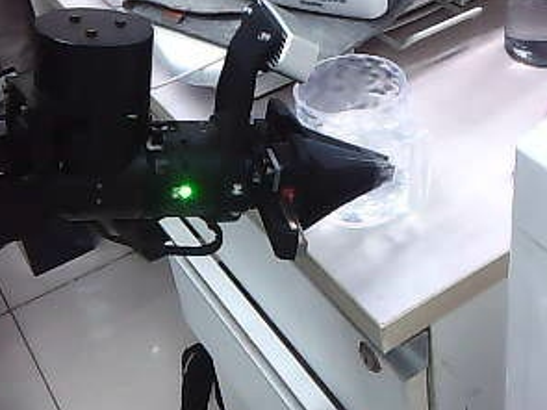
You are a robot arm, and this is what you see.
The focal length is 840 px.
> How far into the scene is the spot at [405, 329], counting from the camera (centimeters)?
Looks like 53.8 centimeters.
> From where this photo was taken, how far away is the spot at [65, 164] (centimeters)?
Maybe 46.1 centimeters.
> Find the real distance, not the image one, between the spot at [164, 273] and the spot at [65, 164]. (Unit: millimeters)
The distance is about 1299 millimeters.
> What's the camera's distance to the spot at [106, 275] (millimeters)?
1764 millimeters.
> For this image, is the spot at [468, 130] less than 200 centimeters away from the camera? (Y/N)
Y
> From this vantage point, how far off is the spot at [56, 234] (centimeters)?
Estimated at 47.3 centimeters.
